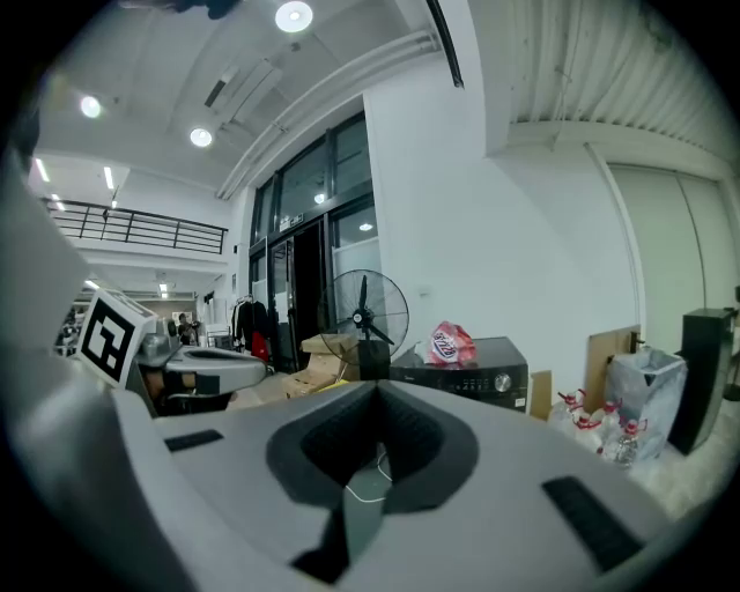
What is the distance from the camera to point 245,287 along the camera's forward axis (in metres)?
3.639

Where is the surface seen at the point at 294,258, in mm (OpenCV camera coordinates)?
(-1385, -621, 2838)

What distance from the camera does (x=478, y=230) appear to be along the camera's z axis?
4.171 ft

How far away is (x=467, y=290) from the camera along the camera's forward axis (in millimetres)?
1311

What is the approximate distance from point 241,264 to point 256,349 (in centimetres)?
222.9

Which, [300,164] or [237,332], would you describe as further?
[300,164]

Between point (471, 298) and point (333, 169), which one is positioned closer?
point (471, 298)

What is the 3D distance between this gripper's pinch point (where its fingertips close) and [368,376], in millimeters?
2098

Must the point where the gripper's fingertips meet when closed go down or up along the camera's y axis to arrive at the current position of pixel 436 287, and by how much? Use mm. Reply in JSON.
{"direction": "up", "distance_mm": 112}

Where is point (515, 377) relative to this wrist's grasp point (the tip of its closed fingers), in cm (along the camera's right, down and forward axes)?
(53.8, 26.2, 41.2)

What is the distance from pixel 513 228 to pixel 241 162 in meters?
5.506

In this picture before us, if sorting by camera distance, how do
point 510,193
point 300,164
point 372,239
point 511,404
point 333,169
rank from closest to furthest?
point 511,404 → point 510,193 → point 372,239 → point 333,169 → point 300,164

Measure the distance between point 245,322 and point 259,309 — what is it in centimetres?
34.8

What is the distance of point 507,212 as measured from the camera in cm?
115.2

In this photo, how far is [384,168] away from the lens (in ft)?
5.648

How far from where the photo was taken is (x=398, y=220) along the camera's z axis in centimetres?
162.8

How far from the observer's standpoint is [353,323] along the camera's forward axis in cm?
142.9

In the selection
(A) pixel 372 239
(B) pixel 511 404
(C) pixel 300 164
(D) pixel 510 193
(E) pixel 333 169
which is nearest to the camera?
(B) pixel 511 404

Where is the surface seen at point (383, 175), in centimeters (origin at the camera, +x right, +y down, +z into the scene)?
(9.9, -132.6, 172.6)

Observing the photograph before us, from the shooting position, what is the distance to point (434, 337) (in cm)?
77.7

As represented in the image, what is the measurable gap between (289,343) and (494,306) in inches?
119.47

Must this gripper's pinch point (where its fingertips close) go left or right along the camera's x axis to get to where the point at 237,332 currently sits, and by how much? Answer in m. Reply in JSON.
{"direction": "left", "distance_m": 2.513}

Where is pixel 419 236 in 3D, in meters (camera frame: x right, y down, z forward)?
(0.407, -0.527, 1.523)

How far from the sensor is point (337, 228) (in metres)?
2.544

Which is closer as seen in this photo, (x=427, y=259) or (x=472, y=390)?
(x=472, y=390)

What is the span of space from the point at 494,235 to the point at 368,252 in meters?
1.420

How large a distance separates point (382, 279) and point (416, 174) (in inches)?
45.52
